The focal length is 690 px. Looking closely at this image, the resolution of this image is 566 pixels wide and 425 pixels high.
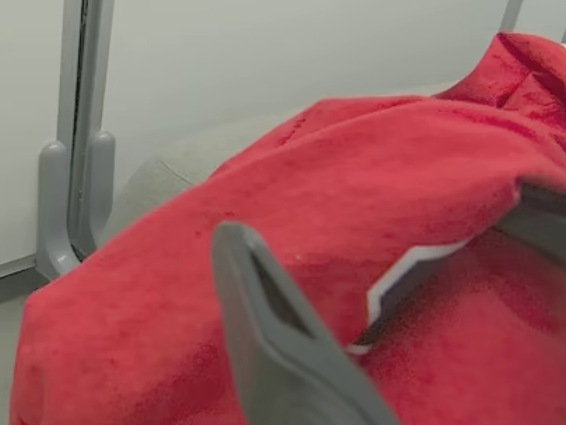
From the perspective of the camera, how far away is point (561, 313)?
6.66 inches

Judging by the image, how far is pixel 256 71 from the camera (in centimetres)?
107.1

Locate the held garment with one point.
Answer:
[329,299]

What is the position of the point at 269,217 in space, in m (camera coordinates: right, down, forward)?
(-0.004, 0.001, 0.170)

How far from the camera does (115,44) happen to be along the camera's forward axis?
2.744 ft

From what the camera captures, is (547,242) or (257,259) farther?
(547,242)

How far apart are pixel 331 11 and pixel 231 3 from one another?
238mm

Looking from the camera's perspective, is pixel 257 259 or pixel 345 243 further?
pixel 345 243

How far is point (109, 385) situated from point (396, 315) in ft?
0.23

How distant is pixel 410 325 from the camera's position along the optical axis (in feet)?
0.54

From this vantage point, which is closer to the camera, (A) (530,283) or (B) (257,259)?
(B) (257,259)

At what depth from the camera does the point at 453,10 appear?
1433 millimetres

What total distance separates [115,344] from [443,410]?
2.98 inches

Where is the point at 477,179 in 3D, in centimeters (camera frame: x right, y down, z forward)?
(3.9, -0.7, 15.8)

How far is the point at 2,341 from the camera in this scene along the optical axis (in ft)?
2.73

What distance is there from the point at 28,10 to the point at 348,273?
0.68 meters

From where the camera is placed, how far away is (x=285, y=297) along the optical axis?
88 mm

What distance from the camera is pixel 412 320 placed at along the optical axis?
0.17 metres
